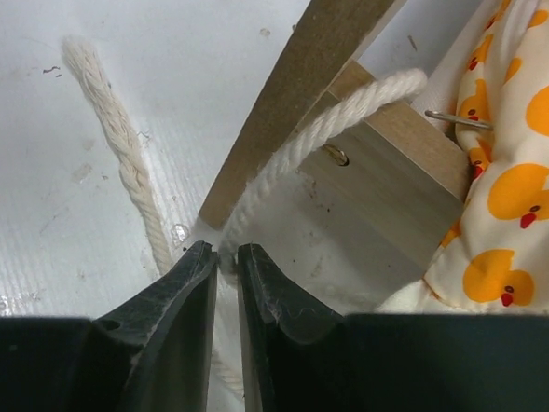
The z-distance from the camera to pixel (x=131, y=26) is 23.0 centimeters.
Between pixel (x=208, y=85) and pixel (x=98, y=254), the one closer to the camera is pixel (x=98, y=254).
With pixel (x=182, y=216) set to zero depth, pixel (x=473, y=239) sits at -10.9 centimeters.
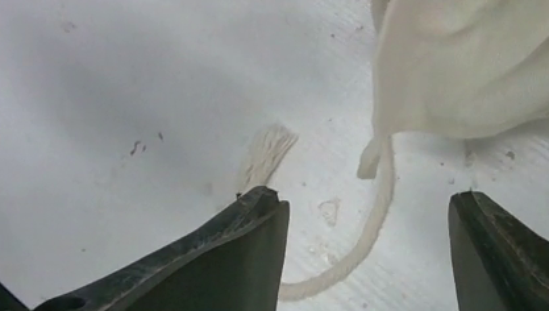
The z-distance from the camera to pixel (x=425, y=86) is 20.4 centimeters.
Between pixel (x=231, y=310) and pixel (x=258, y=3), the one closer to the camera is pixel (x=231, y=310).
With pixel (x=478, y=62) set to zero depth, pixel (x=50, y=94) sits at 16.8 centimeters.
